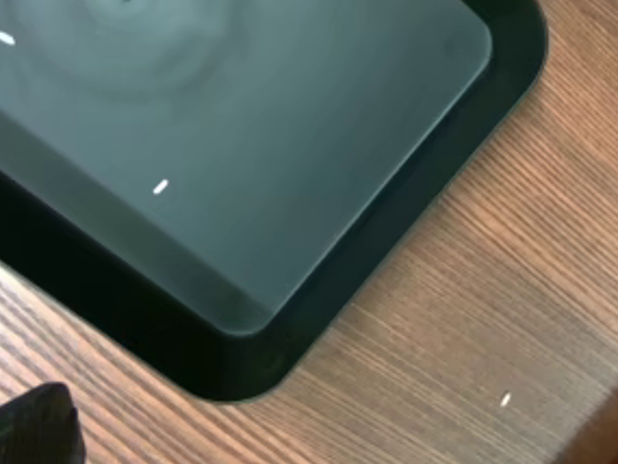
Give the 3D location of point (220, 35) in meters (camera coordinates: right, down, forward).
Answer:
(-0.033, -0.075, 0.272)

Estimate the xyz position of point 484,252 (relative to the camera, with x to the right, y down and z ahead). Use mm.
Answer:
(75, 9, 295)

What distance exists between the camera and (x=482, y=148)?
28.5cm

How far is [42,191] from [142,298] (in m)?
0.055

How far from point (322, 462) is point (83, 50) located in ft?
0.639

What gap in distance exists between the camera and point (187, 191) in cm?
28.7

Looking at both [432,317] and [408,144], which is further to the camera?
[432,317]

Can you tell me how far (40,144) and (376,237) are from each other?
5.21 inches

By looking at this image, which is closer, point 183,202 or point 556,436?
point 183,202

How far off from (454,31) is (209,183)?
0.114 metres

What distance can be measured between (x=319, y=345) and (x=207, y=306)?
49 millimetres

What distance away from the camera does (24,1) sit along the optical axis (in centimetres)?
27.1

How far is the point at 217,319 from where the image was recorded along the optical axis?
0.983ft

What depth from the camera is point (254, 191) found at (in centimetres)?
28.6

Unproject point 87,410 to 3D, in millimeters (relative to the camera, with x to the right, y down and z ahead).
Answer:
(-88, 72, 311)

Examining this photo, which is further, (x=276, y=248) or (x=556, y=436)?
(x=556, y=436)

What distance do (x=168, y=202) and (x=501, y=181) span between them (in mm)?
135

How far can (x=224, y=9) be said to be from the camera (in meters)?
0.270

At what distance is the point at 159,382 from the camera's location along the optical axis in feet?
1.011

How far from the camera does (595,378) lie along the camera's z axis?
0.308 m

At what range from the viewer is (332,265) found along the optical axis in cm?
29.1
